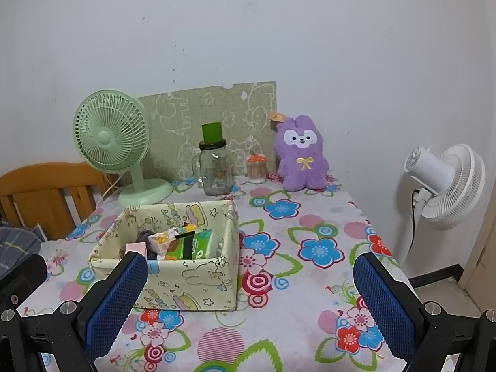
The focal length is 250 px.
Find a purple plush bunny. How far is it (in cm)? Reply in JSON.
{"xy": [297, 142], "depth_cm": 65.3}
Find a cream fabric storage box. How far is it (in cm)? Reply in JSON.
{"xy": [198, 285], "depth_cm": 28.5}
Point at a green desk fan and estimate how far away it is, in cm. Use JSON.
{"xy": [110, 124], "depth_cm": 50.8}
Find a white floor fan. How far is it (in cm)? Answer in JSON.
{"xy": [450, 178], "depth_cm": 57.7}
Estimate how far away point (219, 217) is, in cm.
41.4
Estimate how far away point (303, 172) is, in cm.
63.3
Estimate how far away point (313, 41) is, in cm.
63.7
